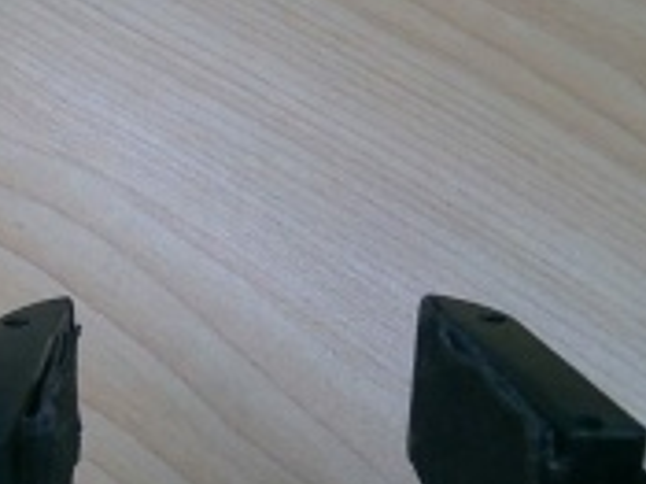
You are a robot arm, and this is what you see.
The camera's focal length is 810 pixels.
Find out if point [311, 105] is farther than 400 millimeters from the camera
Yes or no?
no

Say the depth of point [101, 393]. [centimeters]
The depth is 16.0 centimeters.

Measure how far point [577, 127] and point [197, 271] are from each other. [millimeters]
Roughly 94 millimeters in a straight line.

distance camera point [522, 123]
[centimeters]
About 19.8 centimeters.

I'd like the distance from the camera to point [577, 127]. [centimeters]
The depth is 19.9 centimeters.

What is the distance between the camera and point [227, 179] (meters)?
0.186 meters.

